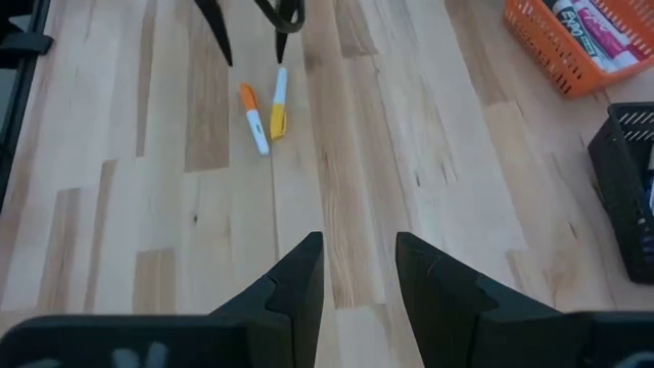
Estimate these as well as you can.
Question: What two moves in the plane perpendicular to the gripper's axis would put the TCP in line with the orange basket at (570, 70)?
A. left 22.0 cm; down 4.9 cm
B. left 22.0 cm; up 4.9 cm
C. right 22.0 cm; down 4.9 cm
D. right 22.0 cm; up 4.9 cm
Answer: D

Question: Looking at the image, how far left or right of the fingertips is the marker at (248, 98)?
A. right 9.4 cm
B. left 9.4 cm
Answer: B

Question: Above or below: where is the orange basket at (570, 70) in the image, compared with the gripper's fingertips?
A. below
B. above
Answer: B

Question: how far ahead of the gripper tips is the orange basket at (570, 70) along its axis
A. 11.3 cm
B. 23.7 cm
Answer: B

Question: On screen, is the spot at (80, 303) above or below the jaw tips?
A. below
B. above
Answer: A

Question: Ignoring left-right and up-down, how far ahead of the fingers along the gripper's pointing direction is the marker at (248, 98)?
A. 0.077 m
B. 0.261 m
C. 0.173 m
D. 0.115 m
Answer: B

